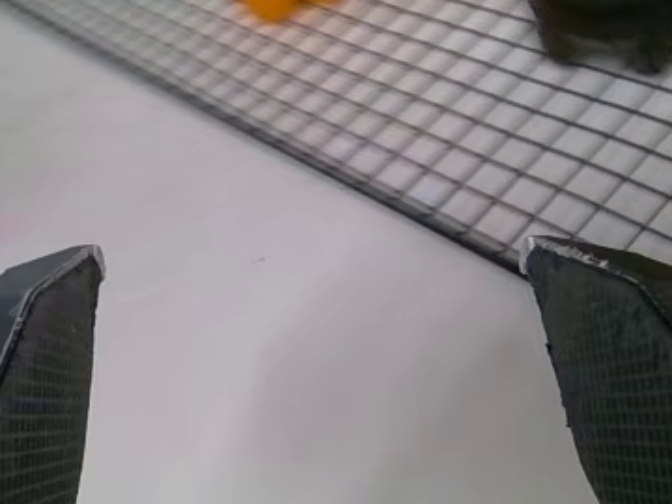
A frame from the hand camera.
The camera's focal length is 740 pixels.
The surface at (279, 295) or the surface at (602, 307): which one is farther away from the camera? The surface at (279, 295) is more distant.
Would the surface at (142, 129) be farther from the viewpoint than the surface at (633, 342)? Yes.
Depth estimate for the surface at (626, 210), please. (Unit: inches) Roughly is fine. Maybe 8 inches.
